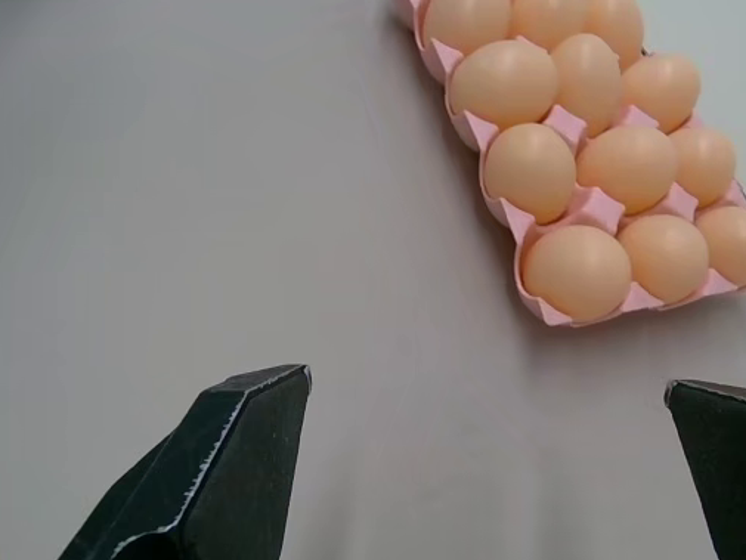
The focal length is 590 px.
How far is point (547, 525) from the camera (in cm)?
20.4
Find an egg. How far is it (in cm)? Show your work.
Pixel: (668, 250)
Edges: (653, 215), (684, 297)
Apparent size = √((684 - 653)² + (297 - 215)²) = 88 px
Actual size ≈ 3.7 cm
Distance = focal length × actual size / apparent size = 590 × 3.7 / 88 = 24.8 cm
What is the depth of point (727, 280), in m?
0.263
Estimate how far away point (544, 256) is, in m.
0.231
